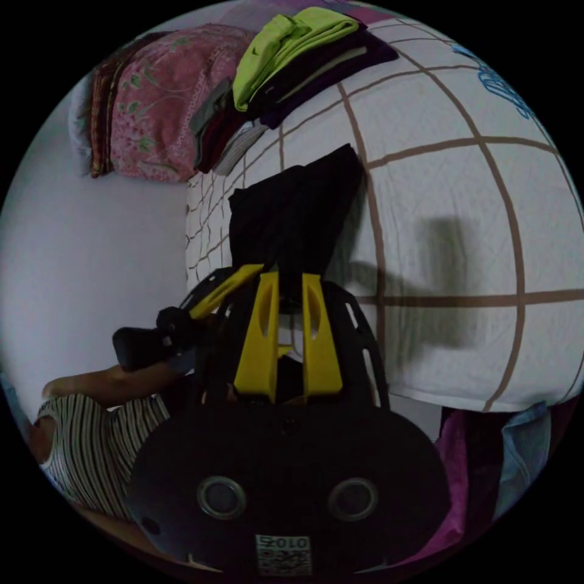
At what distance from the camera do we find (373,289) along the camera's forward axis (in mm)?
208

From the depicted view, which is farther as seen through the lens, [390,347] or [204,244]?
[204,244]

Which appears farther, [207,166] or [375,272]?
[207,166]

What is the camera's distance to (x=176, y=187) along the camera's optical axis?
2.767 feet

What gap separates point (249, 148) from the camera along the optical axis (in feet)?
1.299

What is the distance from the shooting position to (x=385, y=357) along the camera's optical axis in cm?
20.1

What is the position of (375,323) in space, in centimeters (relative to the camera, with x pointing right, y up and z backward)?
(10.9, -3.4, -20.9)

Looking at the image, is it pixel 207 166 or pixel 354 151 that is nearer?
pixel 354 151

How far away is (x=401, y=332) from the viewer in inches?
7.19

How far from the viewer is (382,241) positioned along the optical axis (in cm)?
19.1

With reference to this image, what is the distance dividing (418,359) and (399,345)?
31 millimetres

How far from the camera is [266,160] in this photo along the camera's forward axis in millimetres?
343

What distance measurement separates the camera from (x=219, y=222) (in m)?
0.587

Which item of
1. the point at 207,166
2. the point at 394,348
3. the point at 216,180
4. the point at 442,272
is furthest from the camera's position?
the point at 216,180

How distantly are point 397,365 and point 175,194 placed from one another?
1.381 meters

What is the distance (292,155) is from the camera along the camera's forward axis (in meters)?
0.279

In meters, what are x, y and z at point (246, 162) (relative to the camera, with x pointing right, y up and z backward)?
(-0.146, 0.419, -0.416)

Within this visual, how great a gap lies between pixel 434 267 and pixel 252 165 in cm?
49.8

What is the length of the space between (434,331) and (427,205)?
0.144 meters

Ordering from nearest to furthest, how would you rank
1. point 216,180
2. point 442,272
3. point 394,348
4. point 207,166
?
point 442,272 < point 394,348 < point 207,166 < point 216,180

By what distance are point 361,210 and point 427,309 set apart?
0.153 metres

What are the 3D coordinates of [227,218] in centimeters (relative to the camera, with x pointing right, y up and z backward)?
(-22.5, 27.4, -52.4)

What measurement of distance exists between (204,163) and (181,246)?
2.227 feet
